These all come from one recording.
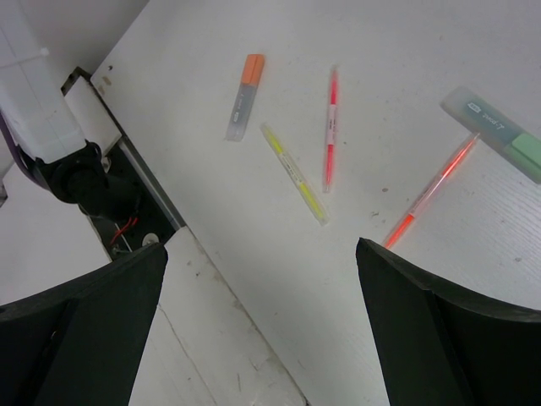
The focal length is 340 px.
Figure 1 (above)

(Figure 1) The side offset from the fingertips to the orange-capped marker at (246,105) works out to 27 millimetres to the left.
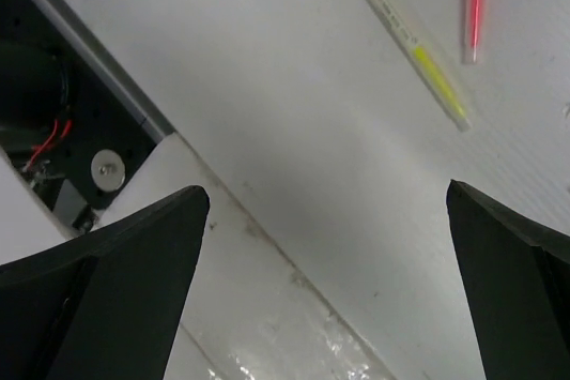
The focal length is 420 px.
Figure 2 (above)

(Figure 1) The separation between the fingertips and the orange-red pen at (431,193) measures 241 millimetres.
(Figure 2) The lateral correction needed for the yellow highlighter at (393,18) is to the right.
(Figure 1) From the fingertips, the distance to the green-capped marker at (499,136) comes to 277 millimetres.
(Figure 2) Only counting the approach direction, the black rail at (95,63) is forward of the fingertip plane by 157 millimetres.
